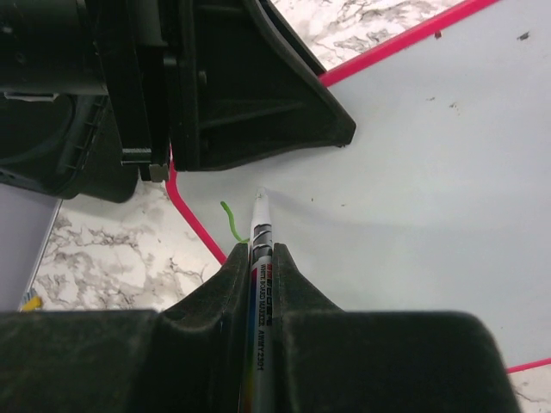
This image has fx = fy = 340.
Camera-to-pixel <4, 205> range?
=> approx. 52.1 centimeters
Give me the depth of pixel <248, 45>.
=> approx. 12.1 centimeters
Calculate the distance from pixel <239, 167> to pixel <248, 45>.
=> approx. 7.1 centimeters
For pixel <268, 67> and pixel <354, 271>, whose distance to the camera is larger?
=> pixel <354, 271>
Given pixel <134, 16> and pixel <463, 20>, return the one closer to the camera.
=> pixel <134, 16>
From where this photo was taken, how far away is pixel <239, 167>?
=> approx. 18.2 centimeters
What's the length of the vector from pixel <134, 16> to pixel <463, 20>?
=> approx. 12.9 centimeters
